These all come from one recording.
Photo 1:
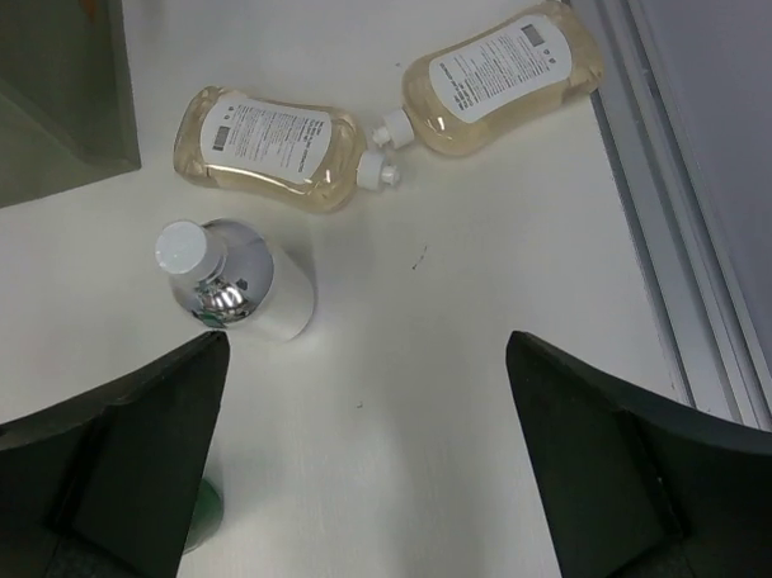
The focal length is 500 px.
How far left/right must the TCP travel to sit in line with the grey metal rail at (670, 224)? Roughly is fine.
right 25 centimetres
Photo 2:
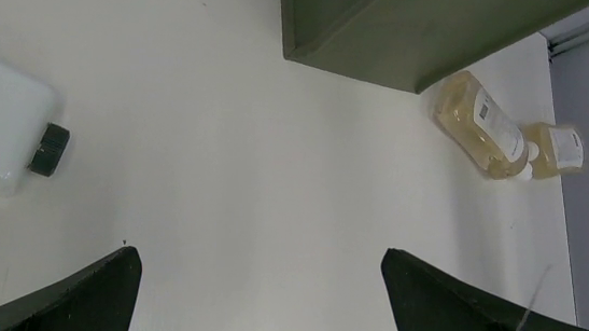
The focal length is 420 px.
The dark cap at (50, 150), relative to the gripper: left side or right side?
left
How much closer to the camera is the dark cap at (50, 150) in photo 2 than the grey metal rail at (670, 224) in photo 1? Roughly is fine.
14 centimetres
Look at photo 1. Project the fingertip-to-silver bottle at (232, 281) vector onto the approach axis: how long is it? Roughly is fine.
around 11 centimetres
